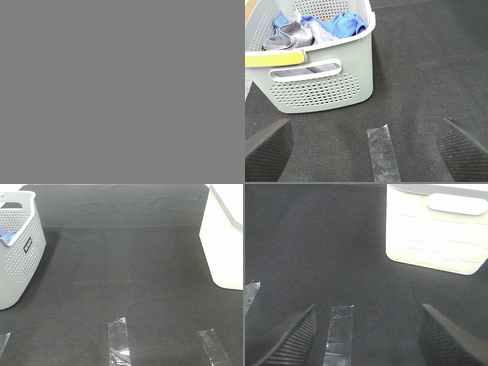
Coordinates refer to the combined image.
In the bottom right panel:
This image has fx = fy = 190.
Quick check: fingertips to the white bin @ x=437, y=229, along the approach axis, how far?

Looking down the gripper's axis, the fingertips are behind the white bin @ x=437, y=229 by 24.2 cm.

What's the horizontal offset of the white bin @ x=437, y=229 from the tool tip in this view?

The lateral offset of the white bin @ x=437, y=229 from the gripper fingertips is 13.1 cm to the right.

